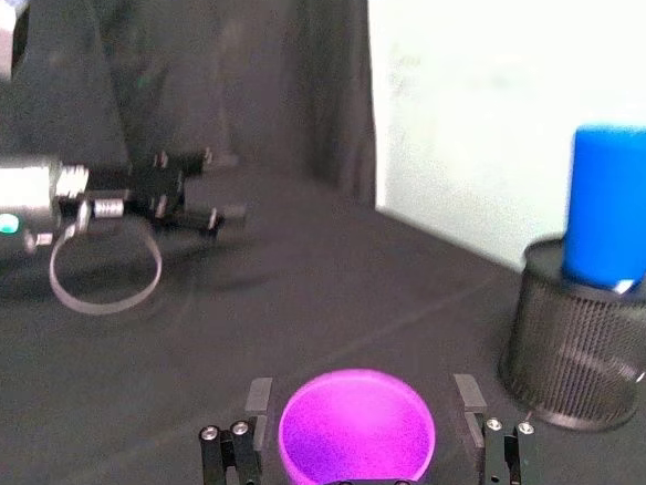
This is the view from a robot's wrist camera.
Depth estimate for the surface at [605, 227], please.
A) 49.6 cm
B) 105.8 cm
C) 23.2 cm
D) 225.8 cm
C
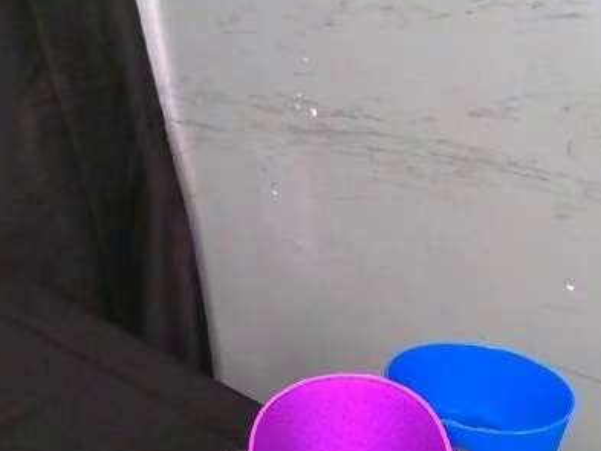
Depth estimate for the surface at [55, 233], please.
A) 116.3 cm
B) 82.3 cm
B
